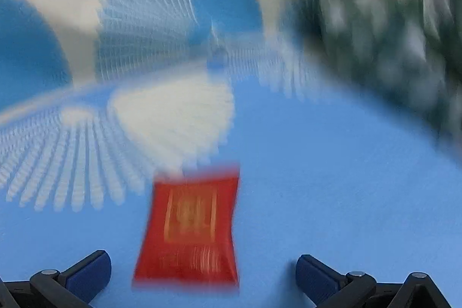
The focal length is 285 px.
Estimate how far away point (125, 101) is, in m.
0.26
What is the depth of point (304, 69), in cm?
34.5
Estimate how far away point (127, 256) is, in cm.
15.0
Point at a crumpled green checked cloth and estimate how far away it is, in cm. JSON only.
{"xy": [415, 22], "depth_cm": 20.2}
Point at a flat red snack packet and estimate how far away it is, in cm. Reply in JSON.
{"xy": [189, 229], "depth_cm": 15.9}
